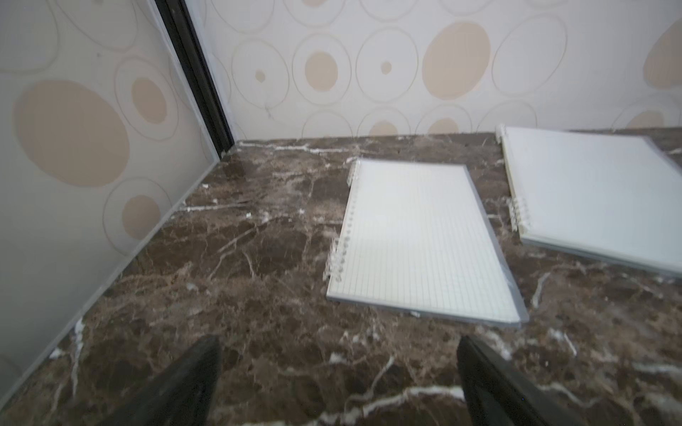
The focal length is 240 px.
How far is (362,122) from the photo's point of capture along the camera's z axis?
0.460m

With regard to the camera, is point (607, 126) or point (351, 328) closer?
point (351, 328)

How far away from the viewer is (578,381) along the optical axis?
15.0cm

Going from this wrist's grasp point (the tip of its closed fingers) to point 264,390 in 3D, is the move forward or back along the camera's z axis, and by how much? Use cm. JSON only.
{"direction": "forward", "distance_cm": 6.4}

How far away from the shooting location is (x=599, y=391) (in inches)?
5.72

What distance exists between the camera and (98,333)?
0.197m

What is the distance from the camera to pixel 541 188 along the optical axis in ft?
0.911

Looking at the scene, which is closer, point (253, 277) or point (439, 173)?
point (253, 277)

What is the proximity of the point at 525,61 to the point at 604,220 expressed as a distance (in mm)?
280

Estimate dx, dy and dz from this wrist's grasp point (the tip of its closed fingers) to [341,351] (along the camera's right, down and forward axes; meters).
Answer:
(0.002, 0.044, 0.077)

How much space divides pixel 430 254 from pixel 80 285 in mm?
368

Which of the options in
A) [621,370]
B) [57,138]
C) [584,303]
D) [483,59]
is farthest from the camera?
[483,59]

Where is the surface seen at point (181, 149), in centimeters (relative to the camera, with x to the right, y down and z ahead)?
(-26.3, -9.8, 40.1)

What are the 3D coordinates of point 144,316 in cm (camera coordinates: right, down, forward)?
(-16.7, 8.4, 20.5)

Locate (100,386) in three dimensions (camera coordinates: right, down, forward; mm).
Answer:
(-168, 115, 168)

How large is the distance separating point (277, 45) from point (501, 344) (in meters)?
0.468

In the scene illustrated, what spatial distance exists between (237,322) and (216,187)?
0.213 metres

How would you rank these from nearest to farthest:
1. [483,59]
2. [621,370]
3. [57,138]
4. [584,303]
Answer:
[621,370] < [584,303] < [57,138] < [483,59]

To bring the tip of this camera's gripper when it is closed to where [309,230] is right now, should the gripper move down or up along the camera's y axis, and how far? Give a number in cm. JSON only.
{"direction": "up", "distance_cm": 3.1}

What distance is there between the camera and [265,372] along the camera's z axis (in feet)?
0.545

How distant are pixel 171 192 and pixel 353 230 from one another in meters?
0.315

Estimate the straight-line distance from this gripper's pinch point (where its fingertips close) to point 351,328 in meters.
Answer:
0.095

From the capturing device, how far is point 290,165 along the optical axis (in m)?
0.376

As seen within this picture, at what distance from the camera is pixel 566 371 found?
6.06 inches

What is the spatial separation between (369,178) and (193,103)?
13.76 inches

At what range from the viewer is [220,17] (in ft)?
1.245

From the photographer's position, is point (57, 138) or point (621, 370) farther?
point (57, 138)
